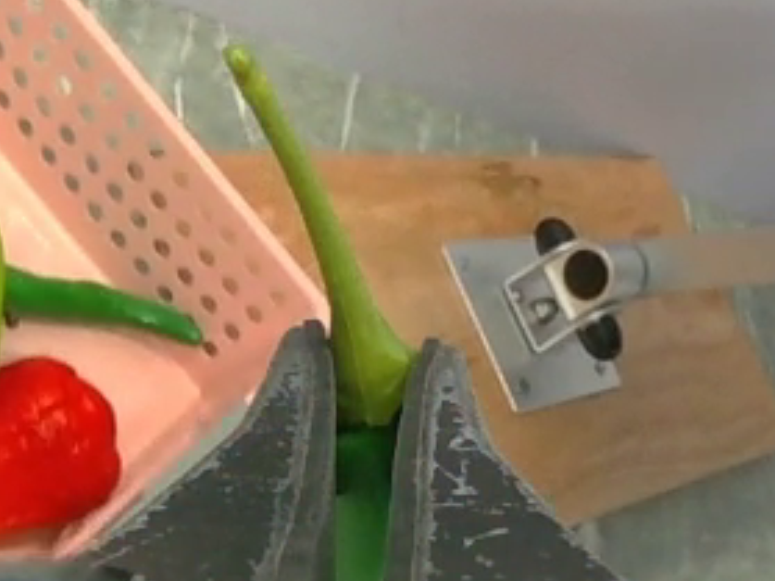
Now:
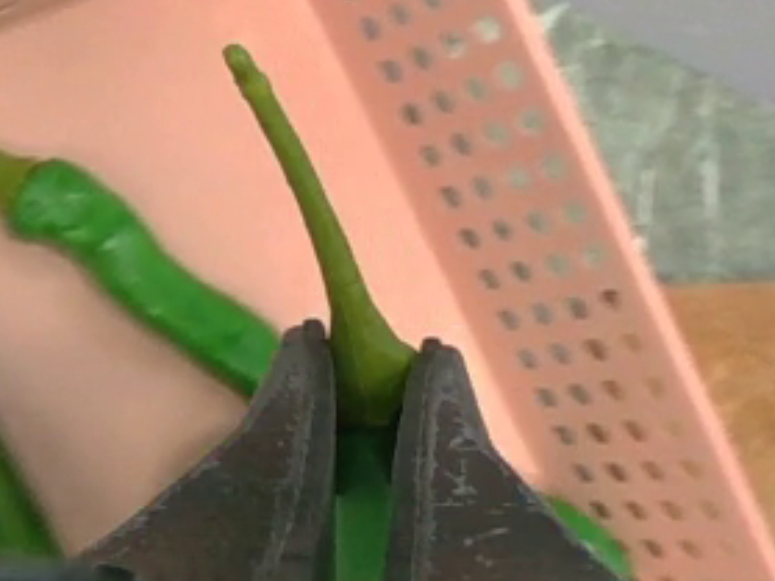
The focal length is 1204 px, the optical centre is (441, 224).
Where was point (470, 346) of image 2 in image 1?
[30, 193]
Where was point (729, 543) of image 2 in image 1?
[249, 258]
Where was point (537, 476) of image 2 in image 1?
[111, 286]
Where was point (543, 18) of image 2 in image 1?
out of view
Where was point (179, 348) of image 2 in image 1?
out of view
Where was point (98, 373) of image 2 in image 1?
out of view
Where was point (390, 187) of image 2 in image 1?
out of view
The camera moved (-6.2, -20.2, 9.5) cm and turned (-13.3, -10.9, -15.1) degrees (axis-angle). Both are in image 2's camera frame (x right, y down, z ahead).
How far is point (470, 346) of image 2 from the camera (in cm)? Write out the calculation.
Same point in image 1: (30, 193)
Lens distortion: small
Corrected for the turn = (30, 193) rotated by (13.3, 10.9, 15.1) degrees = (318, -161)
Shift in y = -161 - 346 = -507 px
Pixels from centre = -161 - 224 = -385 px
Depth = (focal length · move down - pixels from centre · move ahead) / shift = (1204 · (-20.2) - (-385) · 9.5) / (-507) = (-24320.8 - (-3657.5)) / (-507) = -20663.3 / (-507) = 40.8 cm
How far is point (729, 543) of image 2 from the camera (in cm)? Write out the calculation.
Same point in image 1: (249, 258)
Lens distortion: small
Corrected for the turn = (249, 258) rotated by (13.3, 10.9, 15.1) degrees = (511, -43)
Shift in y = -43 - 543 = -586 px
Pixels from centre = -43 - 224 = -267 px
Depth = (focal length · move down - pixels from centre · move ahead) / shift = (1204 · (-20.2) - (-267) · 9.5) / (-586) = (-24320.8 - (-2536.5)) / (-586) = -21784.3 / (-586) = 37.2 cm
